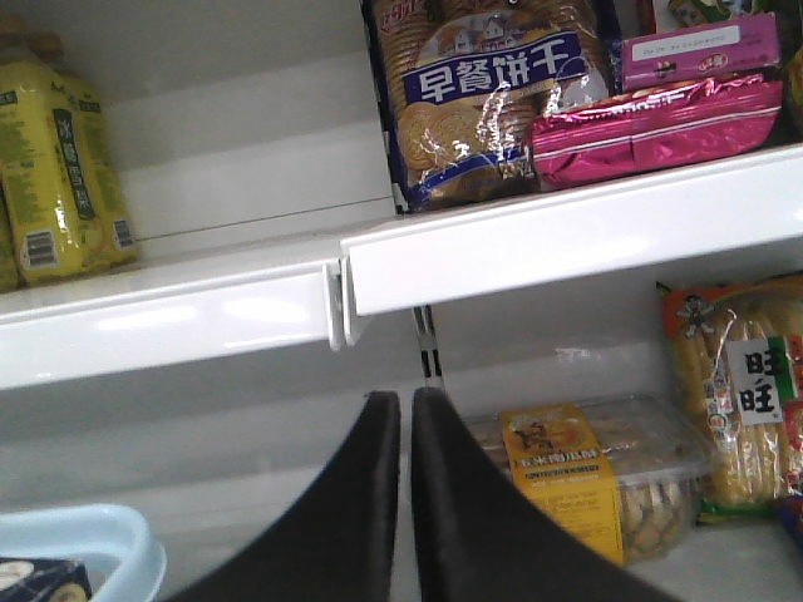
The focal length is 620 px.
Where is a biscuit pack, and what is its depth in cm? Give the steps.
Location: (482, 95)
Edge pixels: (380, 108), (609, 69)
Span in pixels = sqrt((609 - 380)^2 + (108 - 69)^2) = 232 px
Real span: about 18.7 cm
Depth = focal length * real span / span in pixels = 620 * 18.7 / 232 = 50.0 cm
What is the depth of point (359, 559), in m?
0.06
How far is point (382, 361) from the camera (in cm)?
63.1
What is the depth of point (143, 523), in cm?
26.1
